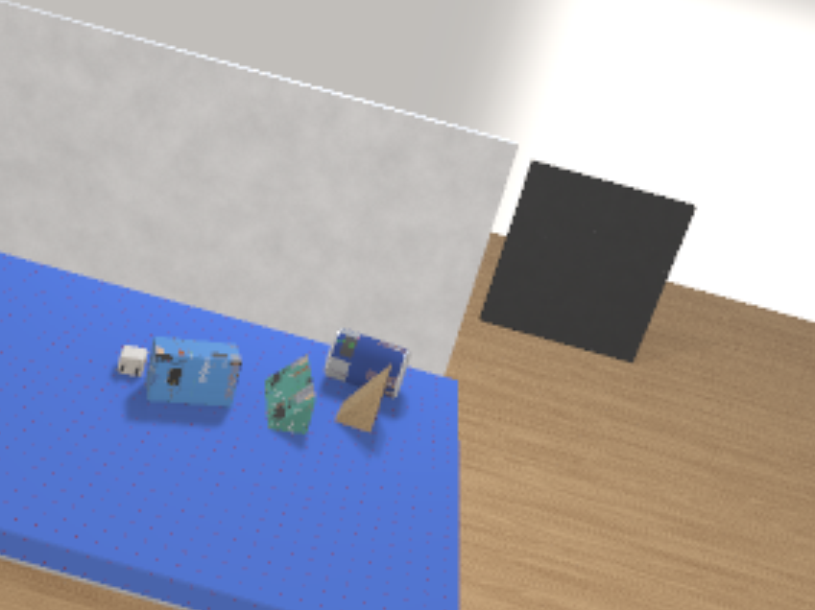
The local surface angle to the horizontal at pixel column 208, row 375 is 89°.
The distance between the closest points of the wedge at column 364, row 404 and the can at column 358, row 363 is 1.2 inches.
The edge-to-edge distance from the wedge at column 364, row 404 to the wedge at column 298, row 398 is 1.6 inches.
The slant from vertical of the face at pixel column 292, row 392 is 45°.
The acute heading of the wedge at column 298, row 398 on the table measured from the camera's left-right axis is 79°.
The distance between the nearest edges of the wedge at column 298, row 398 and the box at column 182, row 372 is 1.8 inches.
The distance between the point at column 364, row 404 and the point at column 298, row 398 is 3.5 inches.
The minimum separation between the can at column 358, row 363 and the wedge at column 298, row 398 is 1.5 inches.
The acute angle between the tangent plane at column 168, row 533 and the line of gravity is 90°.
